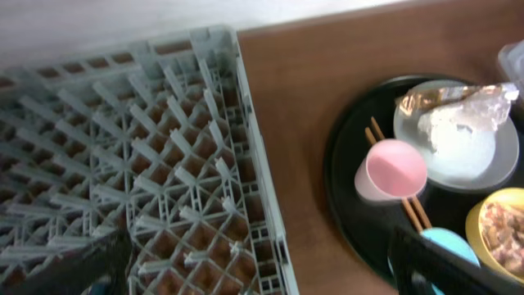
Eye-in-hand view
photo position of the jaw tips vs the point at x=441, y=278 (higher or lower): higher
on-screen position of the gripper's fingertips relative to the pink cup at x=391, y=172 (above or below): below
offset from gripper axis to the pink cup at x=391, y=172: 18.0 centimeters right, then 12.1 centimeters down
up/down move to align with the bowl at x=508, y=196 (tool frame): 15.2 centimeters down
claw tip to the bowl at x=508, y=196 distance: 44.6 centimeters
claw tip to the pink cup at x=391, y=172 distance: 32.9 centimeters
